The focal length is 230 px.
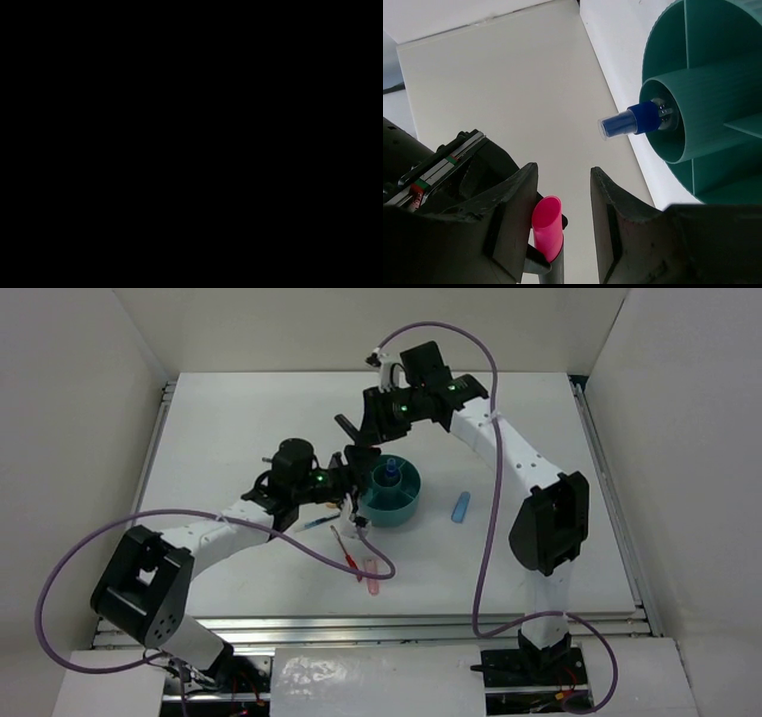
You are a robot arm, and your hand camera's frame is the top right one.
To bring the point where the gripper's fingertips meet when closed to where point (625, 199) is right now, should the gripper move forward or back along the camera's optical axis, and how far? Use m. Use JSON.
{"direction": "back", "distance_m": 0.061}

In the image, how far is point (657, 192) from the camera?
0.519 m

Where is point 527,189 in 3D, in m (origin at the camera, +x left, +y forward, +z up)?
(0.023, 0.120, -0.024)

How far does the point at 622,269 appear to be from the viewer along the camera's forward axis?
65mm

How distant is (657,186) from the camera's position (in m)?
0.509

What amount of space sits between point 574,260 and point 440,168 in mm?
475

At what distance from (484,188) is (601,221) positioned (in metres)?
0.088

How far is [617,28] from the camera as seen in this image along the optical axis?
0.480 m

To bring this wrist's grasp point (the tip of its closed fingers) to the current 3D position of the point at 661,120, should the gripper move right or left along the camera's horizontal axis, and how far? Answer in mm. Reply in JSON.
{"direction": "right", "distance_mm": 70}

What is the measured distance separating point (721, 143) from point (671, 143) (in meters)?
0.037

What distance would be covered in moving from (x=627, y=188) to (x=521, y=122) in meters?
0.325

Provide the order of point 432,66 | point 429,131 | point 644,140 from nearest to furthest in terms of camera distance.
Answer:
point 644,140 < point 429,131 < point 432,66

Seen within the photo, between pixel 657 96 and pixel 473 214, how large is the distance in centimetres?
14.8

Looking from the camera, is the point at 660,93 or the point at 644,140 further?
the point at 644,140

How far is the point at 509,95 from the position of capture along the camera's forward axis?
25.30 inches

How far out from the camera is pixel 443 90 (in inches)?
25.24

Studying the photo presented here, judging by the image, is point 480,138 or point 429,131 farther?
point 429,131

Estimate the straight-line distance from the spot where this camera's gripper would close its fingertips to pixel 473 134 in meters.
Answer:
0.076

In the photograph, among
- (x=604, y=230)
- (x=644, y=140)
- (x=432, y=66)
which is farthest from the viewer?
(x=432, y=66)

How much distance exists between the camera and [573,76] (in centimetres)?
66.6

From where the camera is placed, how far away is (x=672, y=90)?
139 mm

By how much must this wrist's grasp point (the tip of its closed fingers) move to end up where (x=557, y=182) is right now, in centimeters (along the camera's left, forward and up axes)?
(3.0, 43.2, -7.8)

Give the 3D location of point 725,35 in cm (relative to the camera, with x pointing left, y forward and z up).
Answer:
(-9.9, 14.9, 7.0)

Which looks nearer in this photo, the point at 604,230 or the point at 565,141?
the point at 604,230

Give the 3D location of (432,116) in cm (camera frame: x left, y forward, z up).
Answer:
(37.5, 61.9, 7.3)

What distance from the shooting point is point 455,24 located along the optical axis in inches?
26.98

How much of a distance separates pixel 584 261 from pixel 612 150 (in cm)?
27.6
